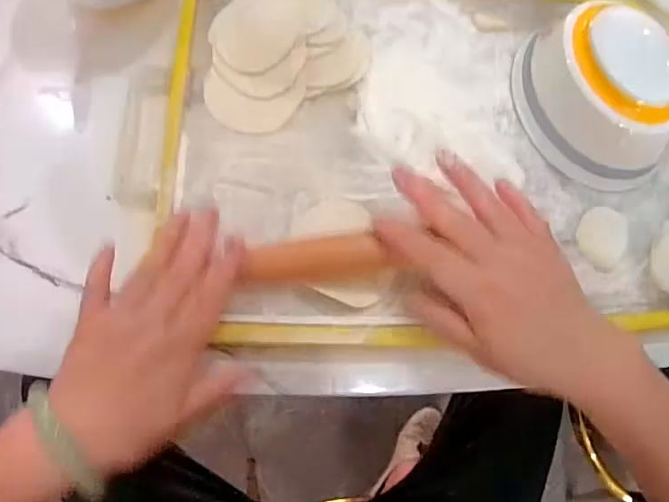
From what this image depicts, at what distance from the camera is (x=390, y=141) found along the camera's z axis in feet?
1.251

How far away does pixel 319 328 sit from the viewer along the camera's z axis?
1.146ft

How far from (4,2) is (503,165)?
1.513ft

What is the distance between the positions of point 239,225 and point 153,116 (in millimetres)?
114

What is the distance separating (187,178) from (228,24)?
0.423ft

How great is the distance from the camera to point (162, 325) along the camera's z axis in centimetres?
30.8

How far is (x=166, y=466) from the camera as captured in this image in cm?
57.4

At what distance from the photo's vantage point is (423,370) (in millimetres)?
361

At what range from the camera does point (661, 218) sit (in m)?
0.385

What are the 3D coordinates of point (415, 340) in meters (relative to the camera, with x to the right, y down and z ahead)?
(0.053, 0.058, 0.355)

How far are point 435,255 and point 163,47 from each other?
269 millimetres

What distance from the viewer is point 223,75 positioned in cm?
38.2

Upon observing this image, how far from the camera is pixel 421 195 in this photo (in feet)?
1.078

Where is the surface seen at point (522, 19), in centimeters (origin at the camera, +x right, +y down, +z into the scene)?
(16.5, -19.0, 42.1)

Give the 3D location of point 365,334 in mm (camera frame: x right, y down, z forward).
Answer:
(20, 53, 352)

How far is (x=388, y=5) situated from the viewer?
41.0 centimetres

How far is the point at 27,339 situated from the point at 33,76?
0.728ft
